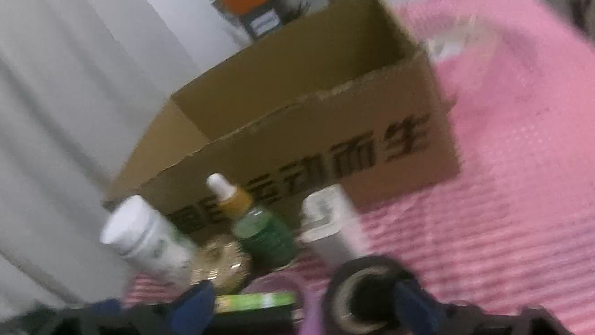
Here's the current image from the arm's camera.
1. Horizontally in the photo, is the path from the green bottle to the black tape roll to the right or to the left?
right
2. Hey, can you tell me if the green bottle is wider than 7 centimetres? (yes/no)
No
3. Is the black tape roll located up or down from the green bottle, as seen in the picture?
down
